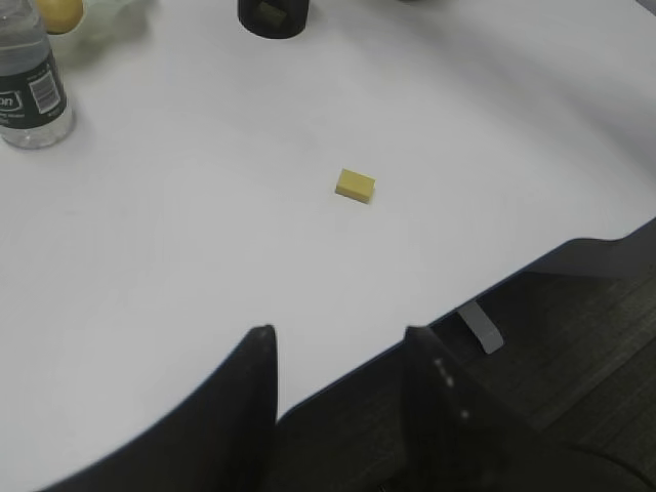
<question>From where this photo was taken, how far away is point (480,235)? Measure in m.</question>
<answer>0.442 meters</answer>
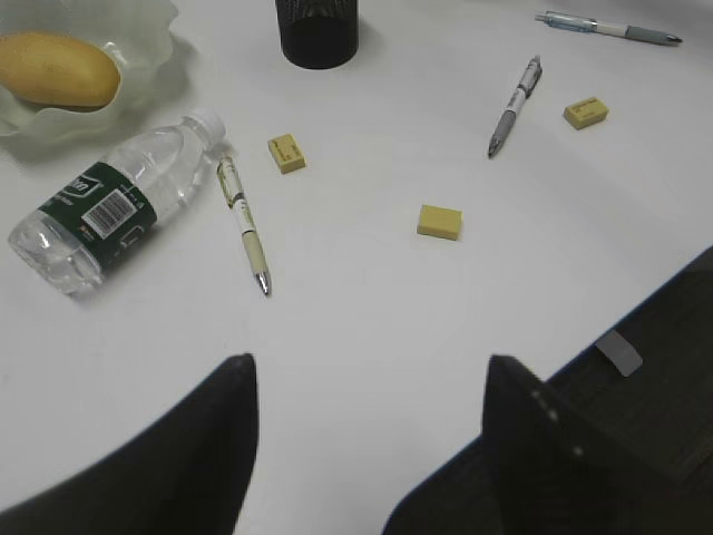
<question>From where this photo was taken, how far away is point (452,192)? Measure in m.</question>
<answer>0.445 meters</answer>
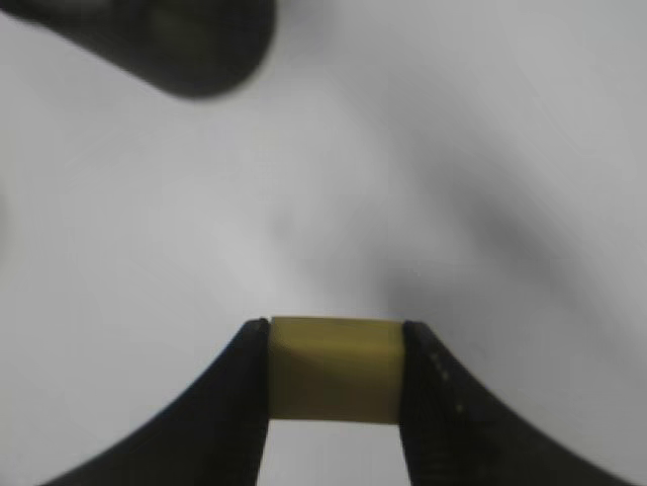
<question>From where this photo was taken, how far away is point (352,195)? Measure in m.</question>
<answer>0.241 meters</answer>
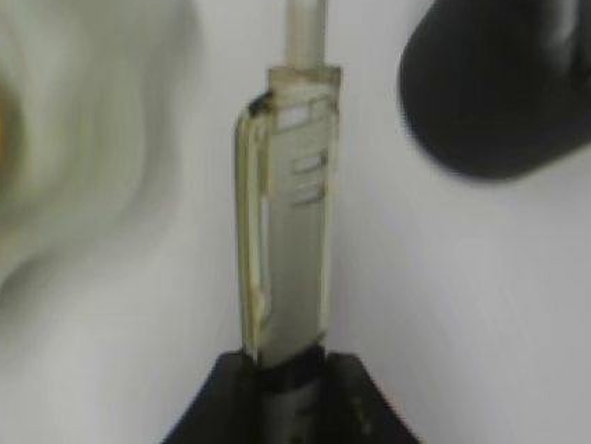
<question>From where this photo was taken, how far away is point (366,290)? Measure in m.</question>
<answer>0.265 meters</answer>
